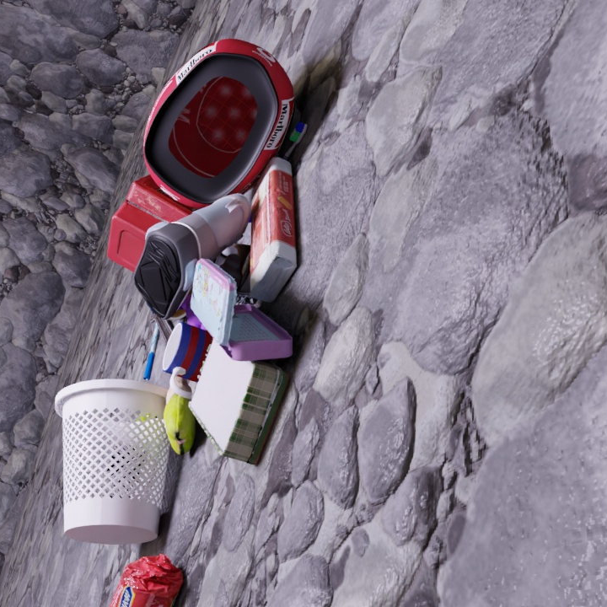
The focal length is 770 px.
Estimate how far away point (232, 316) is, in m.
0.88
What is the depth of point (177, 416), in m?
1.08
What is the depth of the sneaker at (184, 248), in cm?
113.8
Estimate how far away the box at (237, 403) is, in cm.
93.4
